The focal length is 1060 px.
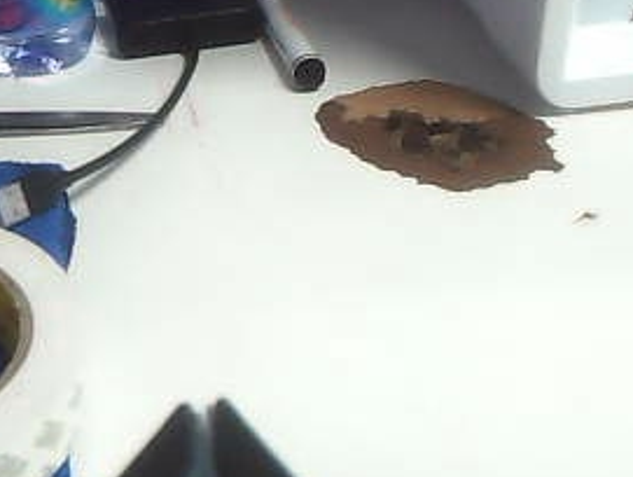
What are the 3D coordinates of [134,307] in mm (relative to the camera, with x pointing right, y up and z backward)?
(-67, -26, -390)

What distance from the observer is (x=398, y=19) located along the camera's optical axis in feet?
1.908

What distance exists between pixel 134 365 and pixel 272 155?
0.141m

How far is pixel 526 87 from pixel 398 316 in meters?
0.176

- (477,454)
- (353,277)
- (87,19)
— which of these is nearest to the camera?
(477,454)

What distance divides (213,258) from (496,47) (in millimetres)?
215

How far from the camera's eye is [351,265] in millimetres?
407

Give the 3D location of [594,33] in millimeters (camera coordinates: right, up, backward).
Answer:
(129, 96, -507)

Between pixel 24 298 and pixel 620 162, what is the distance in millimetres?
255

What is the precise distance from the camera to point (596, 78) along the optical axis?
0.480 m

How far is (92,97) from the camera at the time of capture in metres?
0.526

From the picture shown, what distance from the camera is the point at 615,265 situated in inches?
15.83

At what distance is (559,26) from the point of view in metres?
0.462

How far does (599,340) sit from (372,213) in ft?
0.341

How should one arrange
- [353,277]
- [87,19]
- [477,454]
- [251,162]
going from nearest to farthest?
1. [477,454]
2. [353,277]
3. [251,162]
4. [87,19]

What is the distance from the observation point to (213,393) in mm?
354

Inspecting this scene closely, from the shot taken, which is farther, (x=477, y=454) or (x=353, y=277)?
(x=353, y=277)

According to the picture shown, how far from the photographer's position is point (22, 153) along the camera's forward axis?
18.97 inches

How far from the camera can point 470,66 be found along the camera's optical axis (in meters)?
0.534

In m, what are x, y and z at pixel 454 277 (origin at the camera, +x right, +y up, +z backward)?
(0.050, -0.014, -0.400)

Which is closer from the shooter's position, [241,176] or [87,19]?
[241,176]

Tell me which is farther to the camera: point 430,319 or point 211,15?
point 211,15
